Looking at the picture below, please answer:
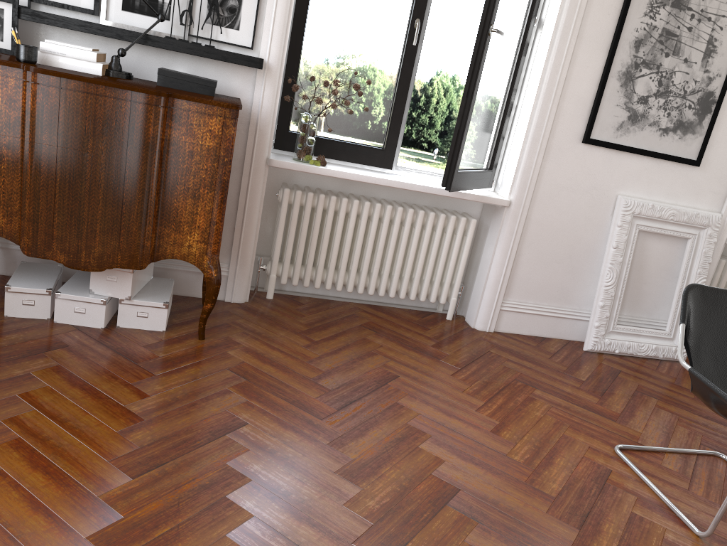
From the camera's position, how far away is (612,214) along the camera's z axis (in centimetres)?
422

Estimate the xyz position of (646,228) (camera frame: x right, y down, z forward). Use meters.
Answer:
(1.91, -0.39, 4.24)

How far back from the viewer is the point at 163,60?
11.0 feet

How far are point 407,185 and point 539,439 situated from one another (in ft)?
5.53

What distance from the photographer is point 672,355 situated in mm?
4452

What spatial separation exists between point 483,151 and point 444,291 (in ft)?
3.16

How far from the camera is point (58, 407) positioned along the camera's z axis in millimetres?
2448

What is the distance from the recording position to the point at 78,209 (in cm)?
287

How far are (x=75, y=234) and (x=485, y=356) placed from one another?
2378mm

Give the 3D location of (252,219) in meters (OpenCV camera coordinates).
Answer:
(-0.66, -0.40, 3.72)

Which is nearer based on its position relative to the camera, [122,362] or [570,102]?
[122,362]

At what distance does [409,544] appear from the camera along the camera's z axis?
2.11 metres

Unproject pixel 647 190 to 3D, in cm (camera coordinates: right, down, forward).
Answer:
(190, -64, 421)

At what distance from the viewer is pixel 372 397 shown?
10.0 ft

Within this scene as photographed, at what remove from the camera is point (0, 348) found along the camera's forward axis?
9.14 feet

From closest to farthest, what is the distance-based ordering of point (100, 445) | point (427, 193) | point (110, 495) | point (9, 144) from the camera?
point (110, 495) < point (100, 445) < point (9, 144) < point (427, 193)

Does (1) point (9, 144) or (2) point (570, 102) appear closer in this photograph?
(1) point (9, 144)

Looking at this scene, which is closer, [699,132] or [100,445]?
[100,445]

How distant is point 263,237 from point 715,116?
3.05 meters

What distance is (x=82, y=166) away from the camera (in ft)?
9.21

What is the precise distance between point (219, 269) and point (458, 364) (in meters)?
1.47

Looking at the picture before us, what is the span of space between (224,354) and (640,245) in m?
2.93

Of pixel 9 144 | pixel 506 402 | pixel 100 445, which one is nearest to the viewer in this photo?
pixel 100 445
